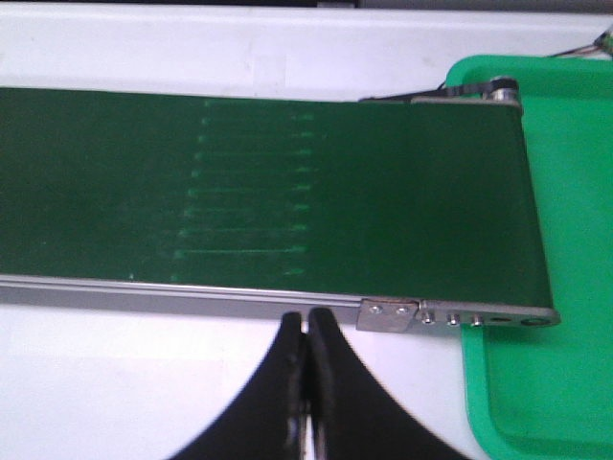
how far between the surface at (42, 233) and the surface at (444, 359)
=> Roughly 281 mm
Is the camera more than 220 mm away from the surface at (302, 124)? Write 1 for yes and 0 for no.
=> 1
Looking at this photo, what's the depth of the surface at (578, 438)?
=> Roughly 304 mm
So how far away from us is the surface at (359, 195) in this picture?
=> Roughly 310 mm
Give me the depth of the surface at (42, 233).
=> Roughly 303 mm
Depth reading at the surface at (156, 236)?
=> Roughly 301 mm
What's the depth of the surface at (420, 383) in this frame?
=> Roughly 325 mm
Tell me if the surface at (444, 359) is beyond 400 mm from the camera. Write 1 for yes and 0 for no.
=> 0
